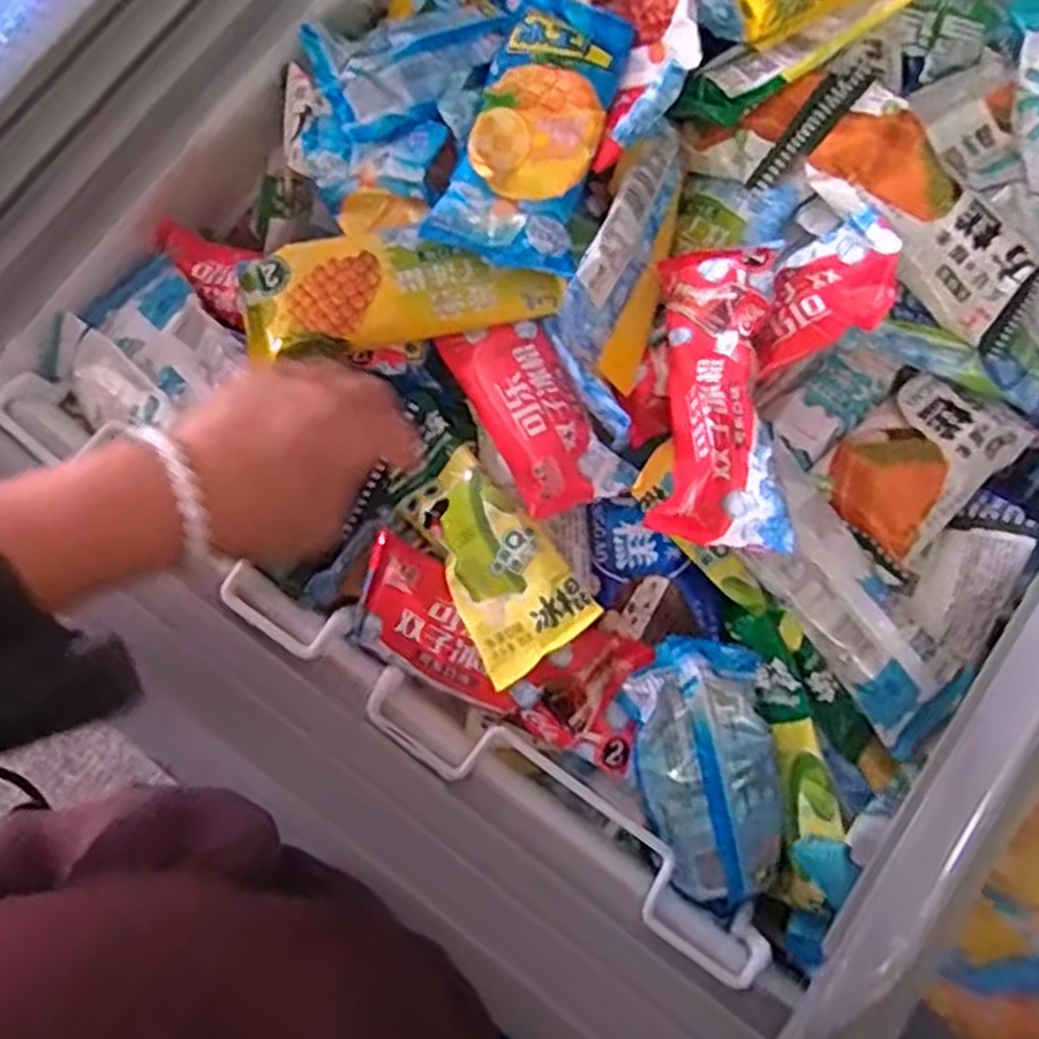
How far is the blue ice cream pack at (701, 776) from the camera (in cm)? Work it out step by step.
Opposite edges: (680, 637), (726, 917)
True span ≈ 15.5 cm
Span in pixels = √((726 - 680)² + (917 - 637)²) = 284 px
Focal length ≈ 850 px
Distance from the camera = focal length · true span / span in pixels = 850 · 15.5 / 284 = 46.4 cm
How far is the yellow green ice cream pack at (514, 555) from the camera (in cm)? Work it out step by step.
Opposite edges: (430, 483), (553, 653)
True span ≈ 11.8 cm
Span in pixels = √((553 - 430)² + (653 - 483)²) = 210 px
Distance from the camera = focal length · true span / span in pixels = 850 · 11.8 / 210 = 47.8 cm
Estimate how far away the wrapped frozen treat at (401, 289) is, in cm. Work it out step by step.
Opposite edges: (245, 326), (564, 281)
True span ≈ 19.0 cm
Span in pixels = √((564 - 245)² + (326 - 281)²) = 322 px
Distance from the camera = focal length · true span / span in pixels = 850 · 19.0 / 322 = 50.2 cm
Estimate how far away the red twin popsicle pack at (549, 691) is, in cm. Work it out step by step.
Opposite edges: (359, 602), (633, 724)
True span ≈ 16.7 cm
Span in pixels = √((633 - 359)² + (724 - 602)²) = 300 px
Distance from the camera = focal length · true span / span in pixels = 850 · 16.7 / 300 = 47.3 cm
